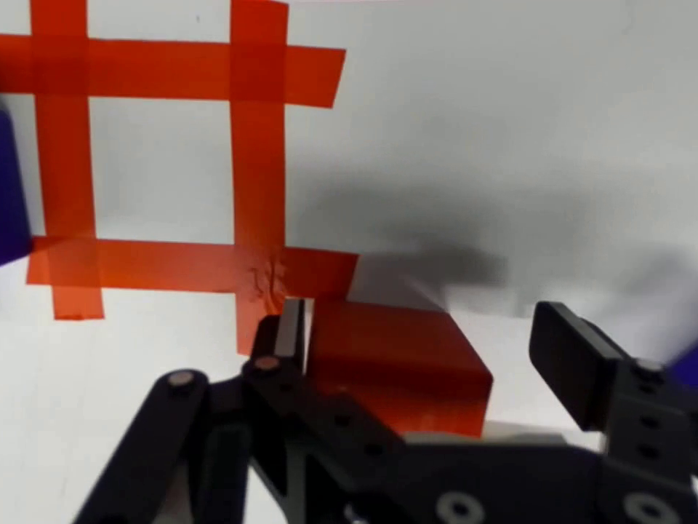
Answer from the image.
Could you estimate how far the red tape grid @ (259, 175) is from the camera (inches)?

6.6 in

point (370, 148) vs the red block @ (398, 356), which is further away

Point (370, 148)

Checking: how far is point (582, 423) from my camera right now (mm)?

139 mm

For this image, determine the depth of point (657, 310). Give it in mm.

184 mm

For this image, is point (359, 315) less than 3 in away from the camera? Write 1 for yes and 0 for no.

0

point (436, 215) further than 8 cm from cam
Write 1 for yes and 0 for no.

1

